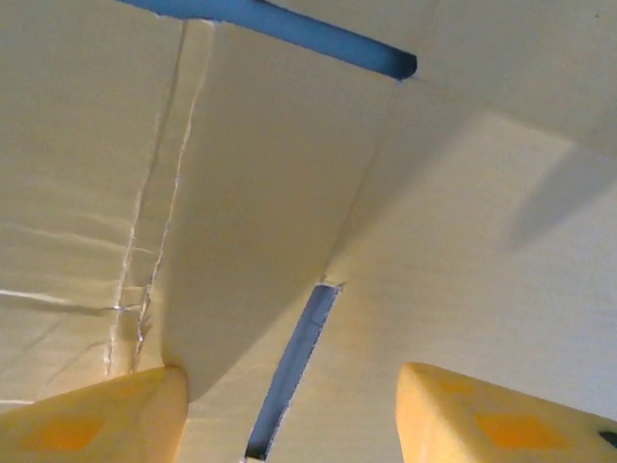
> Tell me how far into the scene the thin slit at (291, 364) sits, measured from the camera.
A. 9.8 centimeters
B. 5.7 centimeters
A
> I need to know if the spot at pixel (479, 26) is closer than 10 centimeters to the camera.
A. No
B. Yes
B
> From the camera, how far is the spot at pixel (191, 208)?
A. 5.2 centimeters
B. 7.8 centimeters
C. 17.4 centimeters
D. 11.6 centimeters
B
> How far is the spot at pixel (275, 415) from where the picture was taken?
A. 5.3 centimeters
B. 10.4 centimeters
B
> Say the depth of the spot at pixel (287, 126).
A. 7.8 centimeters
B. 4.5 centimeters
A
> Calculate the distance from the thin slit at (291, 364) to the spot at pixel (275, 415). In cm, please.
1.5 centimeters.
